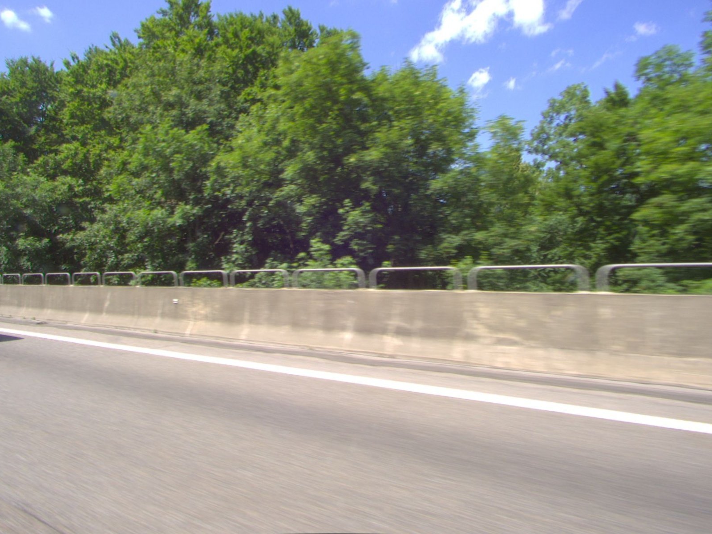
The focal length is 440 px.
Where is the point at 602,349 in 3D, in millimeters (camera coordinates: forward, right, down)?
(6454, 3532, 1149)

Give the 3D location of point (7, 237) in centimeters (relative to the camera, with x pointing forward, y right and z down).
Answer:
(2741, -2279, -187)

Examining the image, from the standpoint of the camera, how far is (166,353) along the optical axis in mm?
8449

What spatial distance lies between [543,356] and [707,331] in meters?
1.99

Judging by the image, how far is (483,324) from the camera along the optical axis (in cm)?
727

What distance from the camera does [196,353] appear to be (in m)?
8.46

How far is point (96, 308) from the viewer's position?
13.2m

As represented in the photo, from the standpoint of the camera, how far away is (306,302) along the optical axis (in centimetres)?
908

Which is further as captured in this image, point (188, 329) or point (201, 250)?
point (201, 250)

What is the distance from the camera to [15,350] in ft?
29.3

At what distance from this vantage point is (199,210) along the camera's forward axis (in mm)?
18381

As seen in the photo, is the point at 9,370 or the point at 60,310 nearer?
the point at 9,370

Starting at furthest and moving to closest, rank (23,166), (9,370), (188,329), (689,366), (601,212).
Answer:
(23,166) > (601,212) > (188,329) > (9,370) > (689,366)

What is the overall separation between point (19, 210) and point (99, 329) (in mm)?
20628

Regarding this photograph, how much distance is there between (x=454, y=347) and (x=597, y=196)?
1486cm

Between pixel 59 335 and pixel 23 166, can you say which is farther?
pixel 23 166

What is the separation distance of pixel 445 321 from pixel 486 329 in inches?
27.4

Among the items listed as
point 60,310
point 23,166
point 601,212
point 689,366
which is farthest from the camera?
point 23,166

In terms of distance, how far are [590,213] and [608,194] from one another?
1.05m

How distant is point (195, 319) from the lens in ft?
35.2

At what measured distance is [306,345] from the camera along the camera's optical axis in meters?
8.83

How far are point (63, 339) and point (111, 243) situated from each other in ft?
39.1

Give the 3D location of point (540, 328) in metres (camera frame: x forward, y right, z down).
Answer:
(6.86, 2.82, 0.91)
